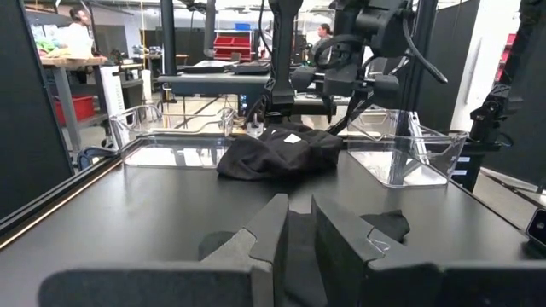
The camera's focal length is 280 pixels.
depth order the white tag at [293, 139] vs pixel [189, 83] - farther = pixel [189, 83]
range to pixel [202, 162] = 62.3 centimeters
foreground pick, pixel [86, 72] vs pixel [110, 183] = pixel [110, 183]
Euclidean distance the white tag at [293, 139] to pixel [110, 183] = 38.8 centimeters
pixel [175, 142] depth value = 59.5 centimeters
